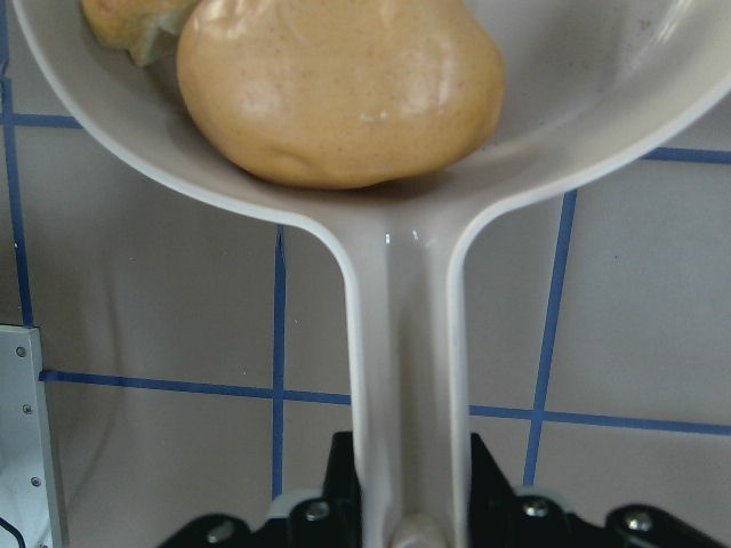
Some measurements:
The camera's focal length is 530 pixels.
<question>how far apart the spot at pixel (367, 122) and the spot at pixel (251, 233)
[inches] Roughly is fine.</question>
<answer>13 inches</answer>
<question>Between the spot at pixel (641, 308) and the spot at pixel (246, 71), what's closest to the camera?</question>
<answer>The spot at pixel (246, 71)</answer>
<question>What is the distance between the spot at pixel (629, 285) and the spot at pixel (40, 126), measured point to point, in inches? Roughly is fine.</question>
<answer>20 inches</answer>
